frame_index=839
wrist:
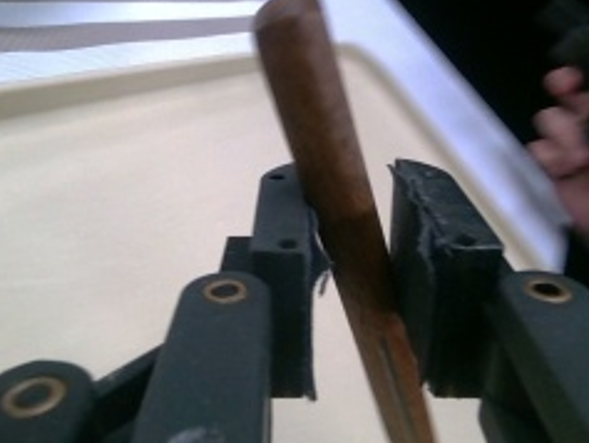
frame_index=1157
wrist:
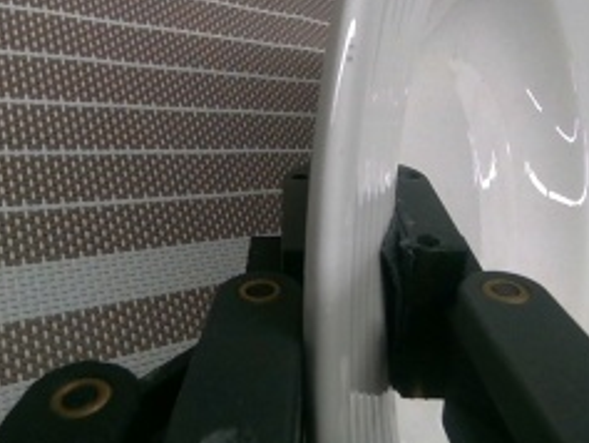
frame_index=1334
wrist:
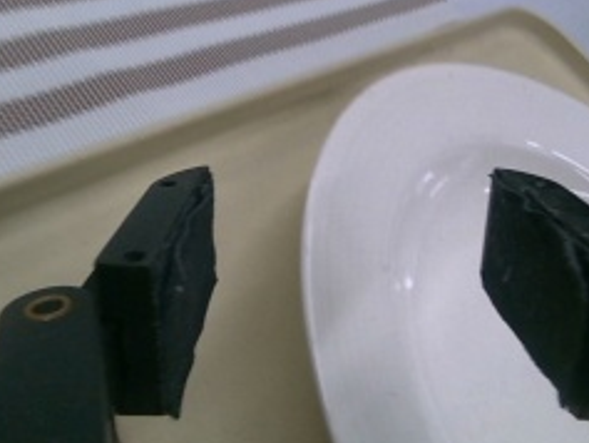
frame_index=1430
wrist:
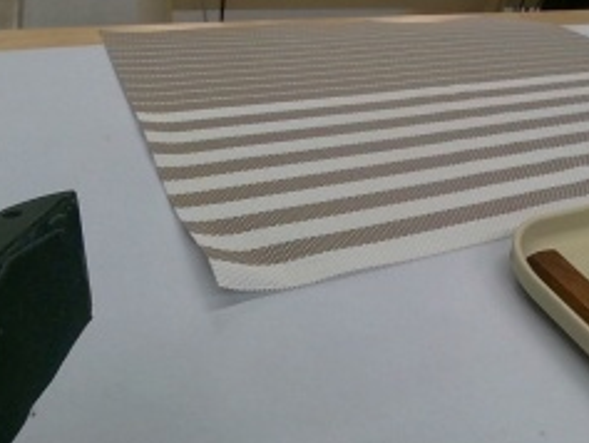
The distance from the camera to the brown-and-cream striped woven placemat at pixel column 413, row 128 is 0.329 meters.
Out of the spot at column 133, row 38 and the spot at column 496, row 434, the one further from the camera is the spot at column 133, row 38.
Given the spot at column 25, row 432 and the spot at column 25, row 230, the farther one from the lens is the spot at column 25, row 432.
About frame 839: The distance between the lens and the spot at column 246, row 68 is 0.256 meters.
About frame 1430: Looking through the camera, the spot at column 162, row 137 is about 0.286 meters away.
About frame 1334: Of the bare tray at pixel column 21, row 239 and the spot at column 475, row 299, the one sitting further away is the spot at column 475, row 299.
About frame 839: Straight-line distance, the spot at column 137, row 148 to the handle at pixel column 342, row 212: 0.110 meters.
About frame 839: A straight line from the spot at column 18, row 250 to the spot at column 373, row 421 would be 0.127 meters long.
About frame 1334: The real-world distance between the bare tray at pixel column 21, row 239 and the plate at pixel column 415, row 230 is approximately 0.127 meters.
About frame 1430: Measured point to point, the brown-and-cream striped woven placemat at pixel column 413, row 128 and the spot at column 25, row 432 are 0.258 meters apart.
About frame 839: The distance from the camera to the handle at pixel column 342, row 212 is 0.094 meters.
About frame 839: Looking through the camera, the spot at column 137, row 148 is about 0.183 meters away.
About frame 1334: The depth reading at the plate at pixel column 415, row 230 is 0.194 meters.
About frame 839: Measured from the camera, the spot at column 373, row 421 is 0.188 meters away.
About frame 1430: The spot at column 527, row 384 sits 0.187 meters from the camera.
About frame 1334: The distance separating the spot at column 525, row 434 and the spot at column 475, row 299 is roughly 0.045 meters.
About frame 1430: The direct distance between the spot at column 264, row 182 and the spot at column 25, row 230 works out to 0.191 meters.
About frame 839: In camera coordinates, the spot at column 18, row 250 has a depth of 0.135 meters.
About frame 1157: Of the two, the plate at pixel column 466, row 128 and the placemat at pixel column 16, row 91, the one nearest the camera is the placemat.
